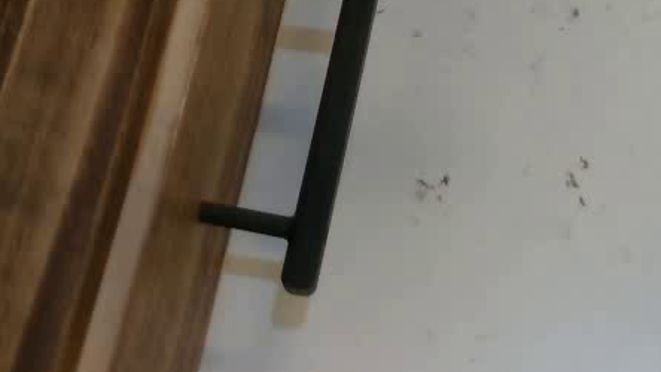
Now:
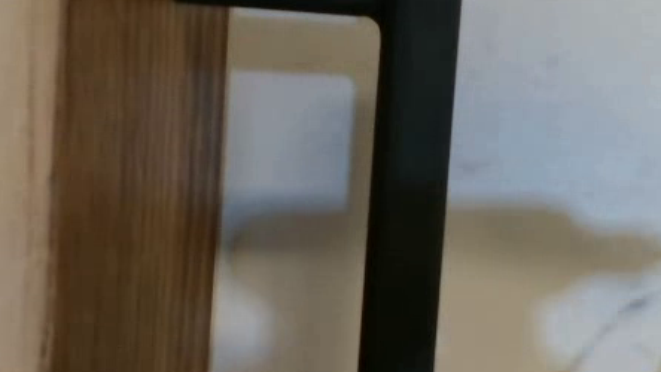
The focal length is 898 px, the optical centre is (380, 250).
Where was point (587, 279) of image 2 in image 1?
out of view
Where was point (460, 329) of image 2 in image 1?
out of view
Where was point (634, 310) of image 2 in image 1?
out of view
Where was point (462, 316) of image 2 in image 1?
out of view
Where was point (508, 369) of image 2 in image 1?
out of view
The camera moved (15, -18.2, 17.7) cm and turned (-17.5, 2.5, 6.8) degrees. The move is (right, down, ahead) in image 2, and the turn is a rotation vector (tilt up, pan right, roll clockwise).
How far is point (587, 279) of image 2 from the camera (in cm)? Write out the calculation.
In image 1: out of view, so can't triangulate
Depth ≈ 24.0 cm
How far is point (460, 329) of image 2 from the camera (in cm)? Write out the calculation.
In image 1: out of view, so can't triangulate
Depth ≈ 24.1 cm
